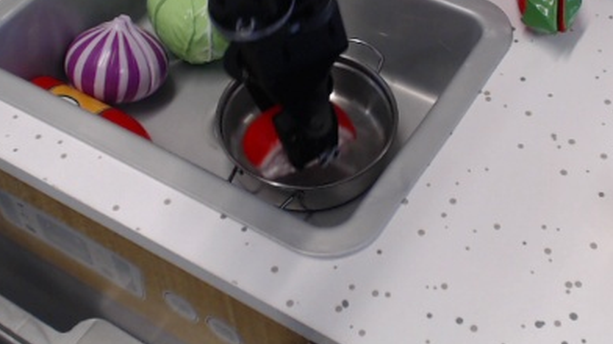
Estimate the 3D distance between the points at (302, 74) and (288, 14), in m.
0.043
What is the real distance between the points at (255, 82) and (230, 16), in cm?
5.0
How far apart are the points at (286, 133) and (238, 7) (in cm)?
7.3
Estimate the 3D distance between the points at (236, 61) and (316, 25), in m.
0.065
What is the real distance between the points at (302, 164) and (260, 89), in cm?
4.9
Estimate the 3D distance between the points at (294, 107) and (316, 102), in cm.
1.0
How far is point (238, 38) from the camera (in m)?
0.414
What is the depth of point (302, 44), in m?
0.441
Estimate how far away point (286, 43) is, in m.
0.435
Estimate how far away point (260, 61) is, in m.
0.434
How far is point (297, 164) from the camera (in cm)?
48.2
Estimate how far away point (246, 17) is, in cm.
41.6
